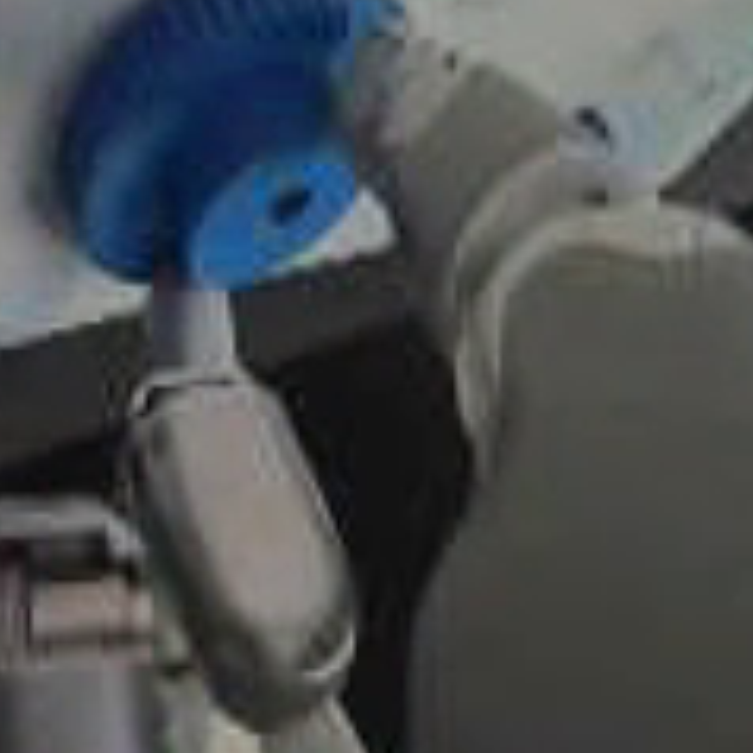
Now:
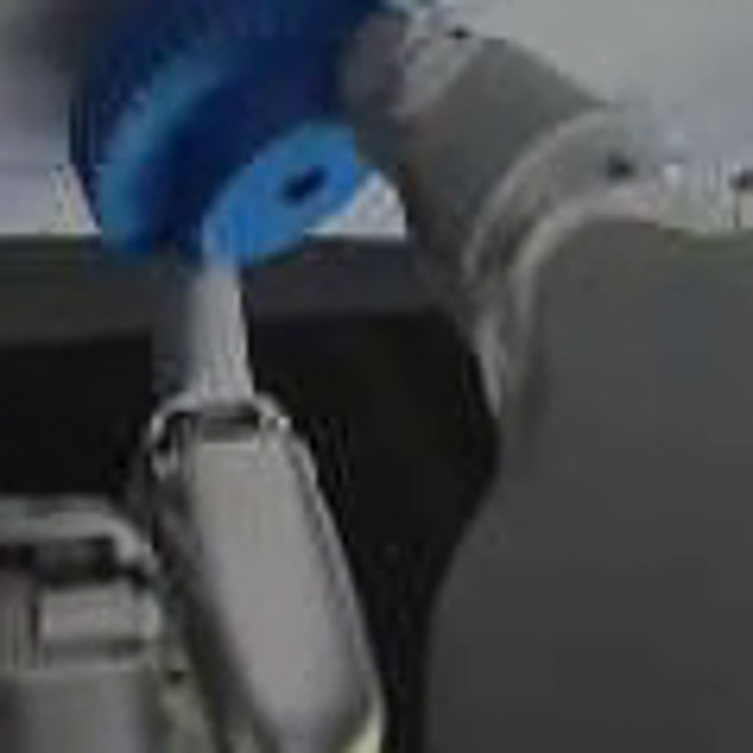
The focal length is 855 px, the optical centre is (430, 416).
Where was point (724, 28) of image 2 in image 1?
out of view
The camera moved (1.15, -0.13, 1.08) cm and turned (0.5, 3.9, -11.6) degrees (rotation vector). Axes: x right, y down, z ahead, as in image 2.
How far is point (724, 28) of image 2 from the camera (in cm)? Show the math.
Match in image 1: out of view, so can't triangulate
Depth by eye ≈ 21.2 cm
